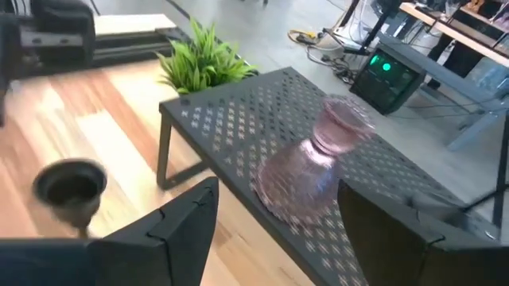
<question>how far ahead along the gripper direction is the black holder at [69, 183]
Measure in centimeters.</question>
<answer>2.8</answer>
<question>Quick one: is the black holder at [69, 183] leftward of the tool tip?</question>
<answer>yes</answer>
